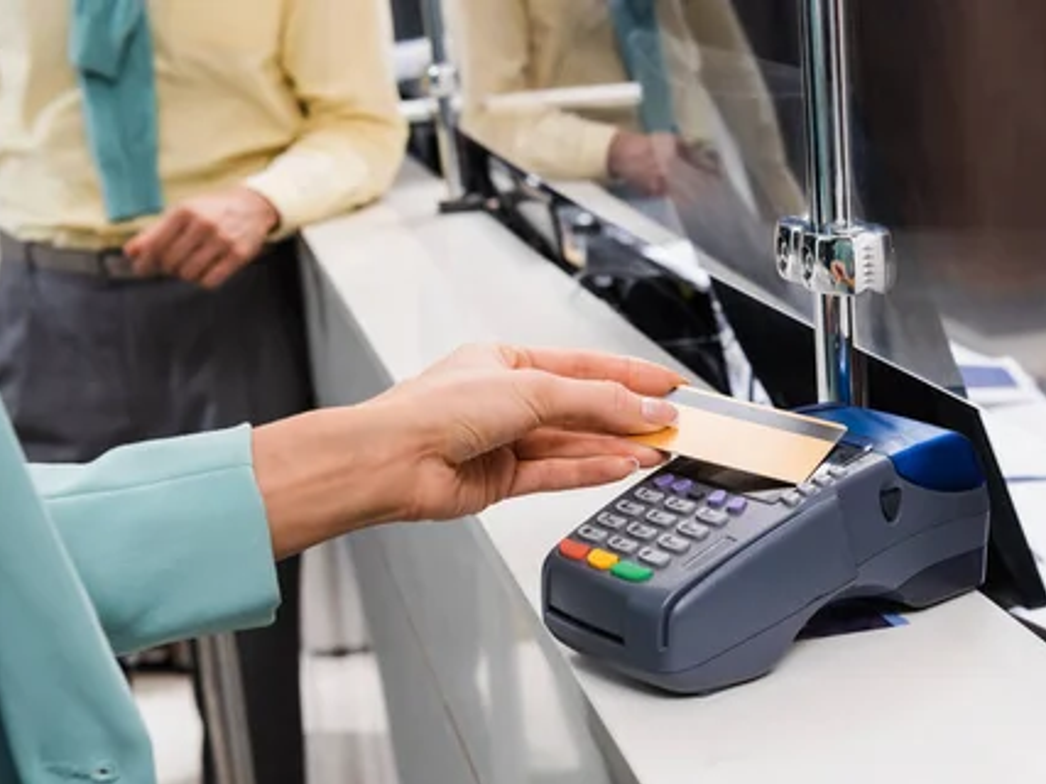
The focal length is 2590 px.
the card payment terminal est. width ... 6.9 centimeters.
